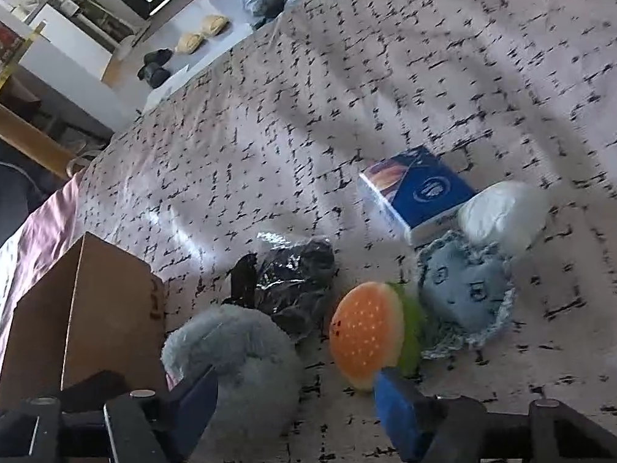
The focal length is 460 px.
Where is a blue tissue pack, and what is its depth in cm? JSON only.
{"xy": [418, 188], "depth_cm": 26.3}
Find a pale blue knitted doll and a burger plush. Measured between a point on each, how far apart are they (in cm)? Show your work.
Pale blue knitted doll: at (464, 289), depth ≈ 20.6 cm
Burger plush: at (369, 335), depth ≈ 22.9 cm
Difference in the image plane ≈ 4.9 cm
Depth difference = 22.9 - 20.6 = 2.3 cm
Straight-line distance = √(difference in the image plane² + depth difference²) = √(4.9² + 2.3²) = 5.4 cm
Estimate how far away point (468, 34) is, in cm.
33.0
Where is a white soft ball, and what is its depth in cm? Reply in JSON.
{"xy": [503, 216], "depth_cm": 20.7}
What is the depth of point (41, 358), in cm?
41.1
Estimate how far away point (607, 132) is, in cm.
22.5
